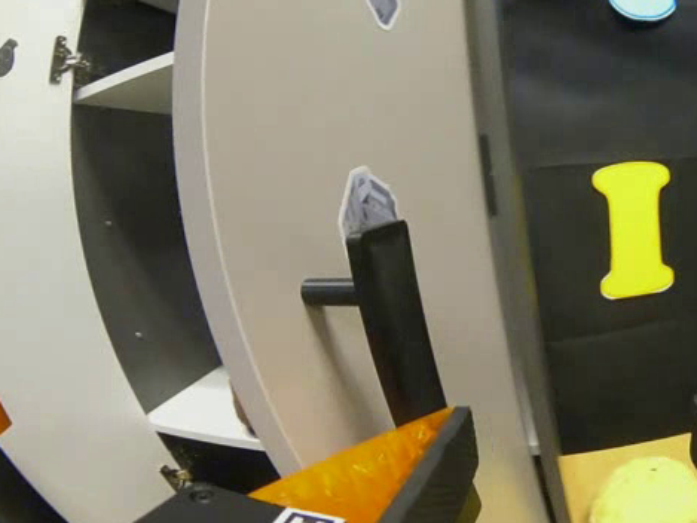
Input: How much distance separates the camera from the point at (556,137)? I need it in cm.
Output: 84.0
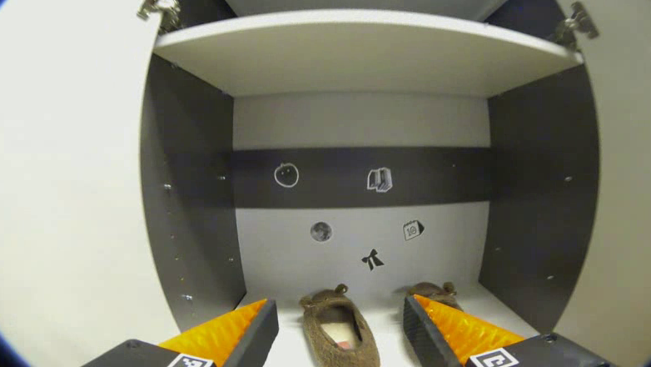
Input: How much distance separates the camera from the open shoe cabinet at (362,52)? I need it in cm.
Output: 27.3
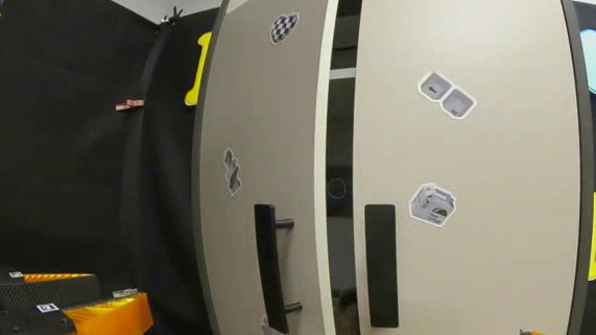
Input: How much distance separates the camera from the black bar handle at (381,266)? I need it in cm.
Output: 34.1
